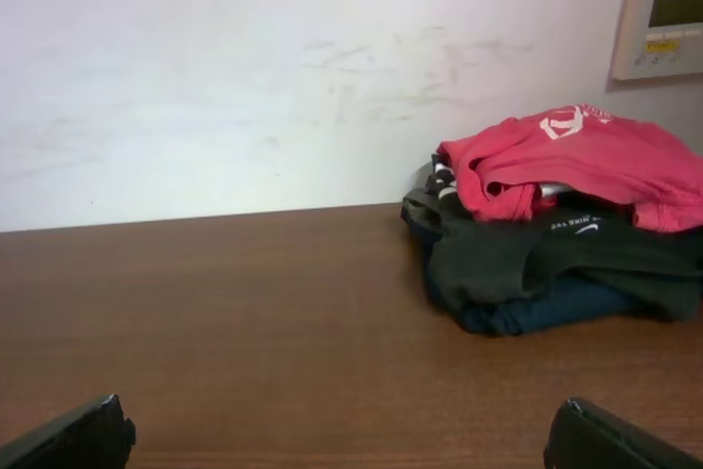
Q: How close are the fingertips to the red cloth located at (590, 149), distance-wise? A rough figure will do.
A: Approx. 15 inches.
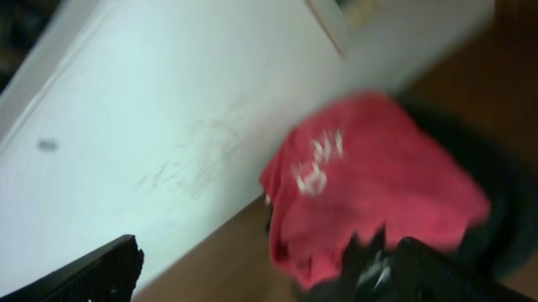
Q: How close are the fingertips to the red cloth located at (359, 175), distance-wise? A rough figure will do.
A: Approx. 9 inches.
